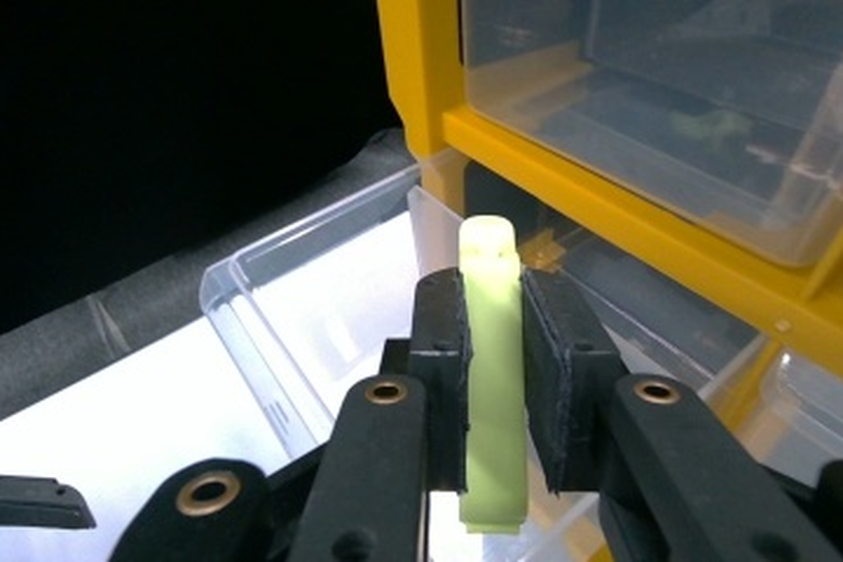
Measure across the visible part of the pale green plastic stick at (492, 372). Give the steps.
True span ≈ 6.8 cm
Edge pixels: (492, 216), (492, 532)
Apparent span = 532 − 216 = 316 px
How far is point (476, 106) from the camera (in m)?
0.170
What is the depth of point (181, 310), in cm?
126.6
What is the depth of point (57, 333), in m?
1.225
